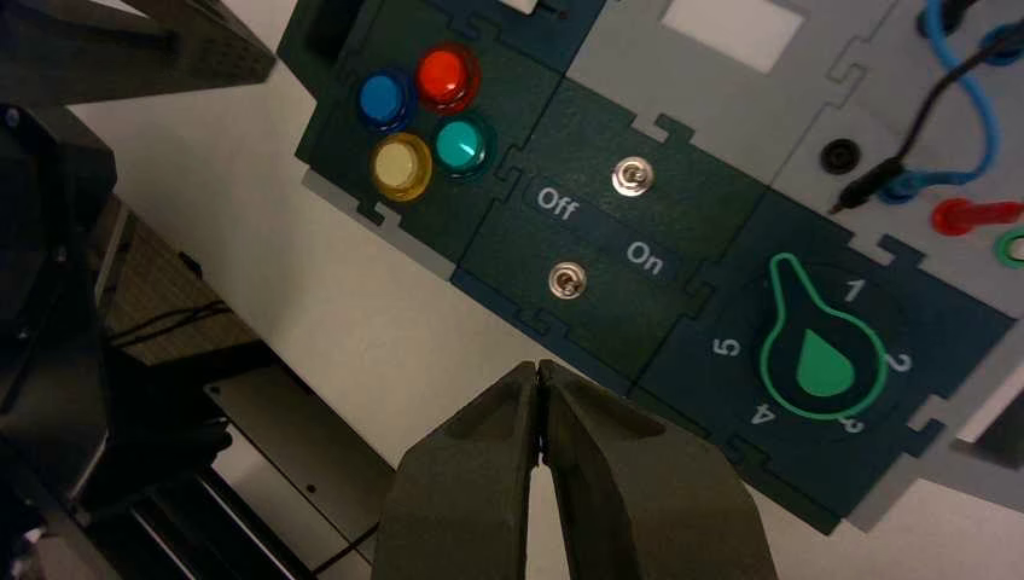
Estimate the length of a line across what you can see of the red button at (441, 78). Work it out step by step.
Actual span ≈ 2.8 cm
Edges: (417, 78), (478, 78)
Span in the image = 478 − 417 = 61 px
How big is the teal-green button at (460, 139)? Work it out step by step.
Actual span ≈ 2.3 cm
Edges: (460, 120), (460, 172)
Span in the image = 172 − 120 = 52 px
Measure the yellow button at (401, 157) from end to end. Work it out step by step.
Actual span ≈ 3.3 cm
Edges: (401, 133), (401, 201)
Span in the image = 201 − 133 = 68 px
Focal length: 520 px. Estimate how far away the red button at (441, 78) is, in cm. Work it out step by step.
Distance = focal length × actual span / span in the image = 520 × 2.8 / 61 = 23.9 cm
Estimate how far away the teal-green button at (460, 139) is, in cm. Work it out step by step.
Distance = focal length × actual span / span in the image = 520 × 2.3 / 52 = 23.0 cm
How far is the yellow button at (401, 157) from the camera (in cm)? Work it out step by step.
Distance = focal length × actual span / span in the image = 520 × 3.3 / 68 = 25.2 cm
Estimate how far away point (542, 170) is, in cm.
23.2
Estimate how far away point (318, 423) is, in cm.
56.3
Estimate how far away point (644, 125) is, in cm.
21.8
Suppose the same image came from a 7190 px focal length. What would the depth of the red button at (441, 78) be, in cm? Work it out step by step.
Distance = focal length × actual span / span in the image = 7190 × 2.8 / 61 = 330.0 cm
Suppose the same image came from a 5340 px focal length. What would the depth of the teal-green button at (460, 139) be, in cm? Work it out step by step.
Distance = focal length × actual span / span in the image = 5340 × 2.3 / 52 = 236.2 cm
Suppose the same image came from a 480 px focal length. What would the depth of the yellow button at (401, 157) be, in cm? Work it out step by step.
Distance = focal length × actual span / span in the image = 480 × 3.3 / 68 = 23.3 cm
